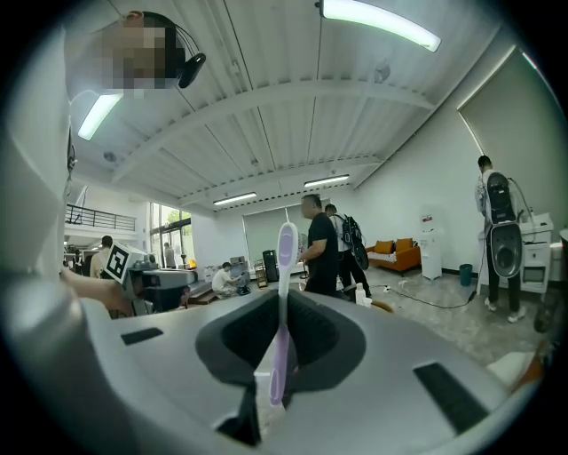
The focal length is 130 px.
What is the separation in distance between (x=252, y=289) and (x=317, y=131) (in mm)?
4238

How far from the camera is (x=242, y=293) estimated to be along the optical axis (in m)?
3.331

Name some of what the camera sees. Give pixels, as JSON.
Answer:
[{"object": "lilac-and-white toothbrush", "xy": [284, 259]}]

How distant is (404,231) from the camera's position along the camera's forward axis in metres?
2.626

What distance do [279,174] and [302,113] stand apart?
1.554 metres

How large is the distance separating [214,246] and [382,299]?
5.441 metres

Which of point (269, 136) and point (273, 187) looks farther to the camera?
point (273, 187)

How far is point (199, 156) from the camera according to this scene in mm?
1961

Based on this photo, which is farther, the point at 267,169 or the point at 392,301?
the point at 267,169

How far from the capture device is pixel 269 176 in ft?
9.896

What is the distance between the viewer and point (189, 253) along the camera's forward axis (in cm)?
528.4

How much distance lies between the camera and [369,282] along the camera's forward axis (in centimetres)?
250.3

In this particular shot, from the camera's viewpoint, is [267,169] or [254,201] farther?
[254,201]

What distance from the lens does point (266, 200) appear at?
5017 millimetres

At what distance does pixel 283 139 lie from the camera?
6.720 feet

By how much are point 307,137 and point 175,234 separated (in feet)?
22.765

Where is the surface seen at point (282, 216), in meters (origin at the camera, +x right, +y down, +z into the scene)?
(-0.030, -0.325, 4.985)

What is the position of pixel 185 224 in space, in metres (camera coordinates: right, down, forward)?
(-4.558, -0.030, 5.452)
